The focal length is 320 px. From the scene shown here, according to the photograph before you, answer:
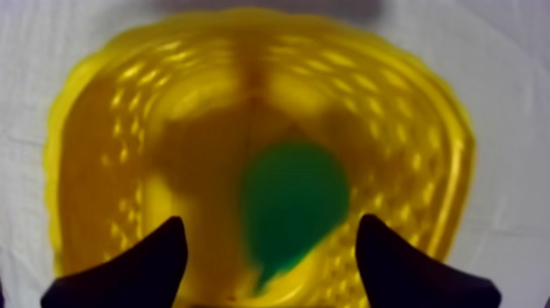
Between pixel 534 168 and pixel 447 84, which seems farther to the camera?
pixel 534 168

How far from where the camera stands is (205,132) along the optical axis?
18.5 centimetres

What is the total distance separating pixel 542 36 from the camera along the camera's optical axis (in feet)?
0.80

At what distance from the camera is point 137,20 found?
17.0cm

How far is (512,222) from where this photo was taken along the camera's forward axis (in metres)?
0.29

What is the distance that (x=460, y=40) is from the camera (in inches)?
8.76

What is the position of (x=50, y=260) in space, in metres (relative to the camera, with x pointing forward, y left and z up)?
(0.188, 0.181, -0.081)

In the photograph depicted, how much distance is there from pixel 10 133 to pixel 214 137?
15.6 centimetres

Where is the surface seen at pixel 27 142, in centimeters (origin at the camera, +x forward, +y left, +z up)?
(17.0, 18.0, 0.9)

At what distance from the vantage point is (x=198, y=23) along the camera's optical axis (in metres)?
0.18

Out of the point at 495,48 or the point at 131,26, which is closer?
the point at 131,26

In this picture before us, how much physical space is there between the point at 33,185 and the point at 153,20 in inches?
5.71

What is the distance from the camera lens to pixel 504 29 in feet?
0.76

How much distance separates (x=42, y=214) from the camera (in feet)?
0.60

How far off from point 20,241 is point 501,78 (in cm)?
43.9

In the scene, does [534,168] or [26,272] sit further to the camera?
[534,168]

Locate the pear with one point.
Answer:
(290, 201)

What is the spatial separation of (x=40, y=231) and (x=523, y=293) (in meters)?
0.59
